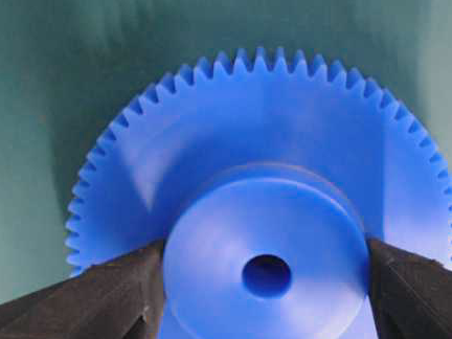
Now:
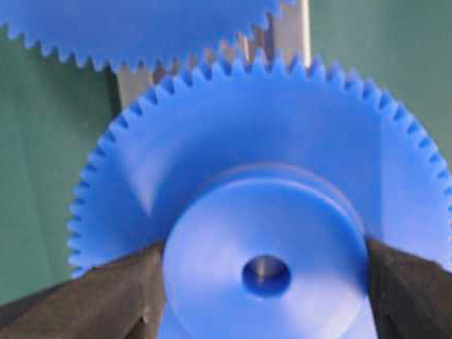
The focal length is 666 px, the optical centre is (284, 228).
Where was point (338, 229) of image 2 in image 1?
moved
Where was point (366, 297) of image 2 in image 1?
moved
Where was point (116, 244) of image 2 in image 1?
moved
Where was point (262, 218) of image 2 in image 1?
moved
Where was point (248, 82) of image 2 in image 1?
moved
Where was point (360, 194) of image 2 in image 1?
moved
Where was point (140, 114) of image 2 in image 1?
moved
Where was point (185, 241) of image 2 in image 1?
moved
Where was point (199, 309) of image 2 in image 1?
moved
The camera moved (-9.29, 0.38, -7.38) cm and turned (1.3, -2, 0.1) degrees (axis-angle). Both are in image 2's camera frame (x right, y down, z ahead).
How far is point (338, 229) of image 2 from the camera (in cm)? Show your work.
In image 1: it moved, so can't triangulate
Depth ≈ 14.7 cm
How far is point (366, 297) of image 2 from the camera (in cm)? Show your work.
In image 1: it moved, so can't triangulate
Depth ≈ 16.2 cm
